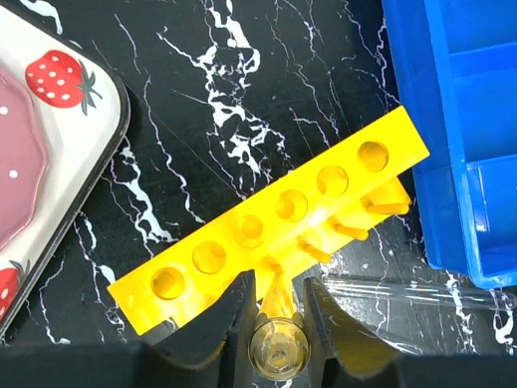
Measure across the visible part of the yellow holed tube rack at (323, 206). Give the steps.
Real size ≈ 22.6 cm
Edges: (132, 324), (424, 147)
Size in the image = √((424 − 132)² + (324 − 147)²) = 341 px
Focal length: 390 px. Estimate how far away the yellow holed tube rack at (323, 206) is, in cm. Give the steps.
Distance from the camera = focal length × real size ÷ size in the image = 390 × 22.6 ÷ 341 = 25.8 cm
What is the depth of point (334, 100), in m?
0.35
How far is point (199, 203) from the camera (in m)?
0.34
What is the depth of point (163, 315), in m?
0.25
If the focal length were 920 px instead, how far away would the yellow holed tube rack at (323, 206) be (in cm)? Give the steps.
Distance from the camera = focal length × real size ÷ size in the image = 920 × 22.6 ÷ 341 = 61.0 cm
